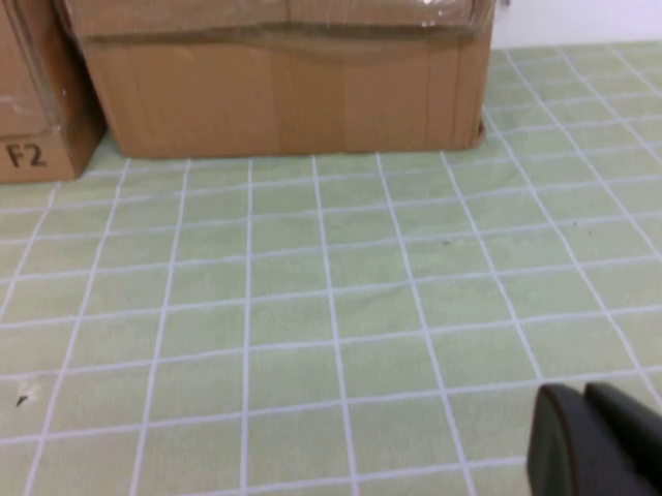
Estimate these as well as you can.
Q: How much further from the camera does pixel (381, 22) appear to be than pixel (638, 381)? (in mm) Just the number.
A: 93
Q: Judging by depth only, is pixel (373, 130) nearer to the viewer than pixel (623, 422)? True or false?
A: false
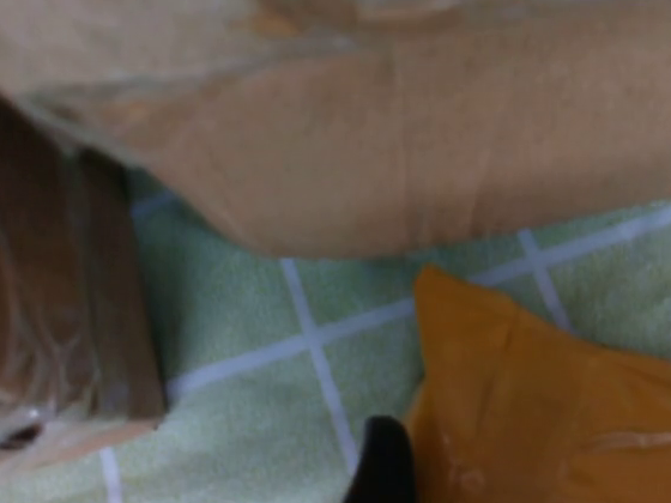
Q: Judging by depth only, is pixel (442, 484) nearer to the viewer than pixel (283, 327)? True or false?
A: true
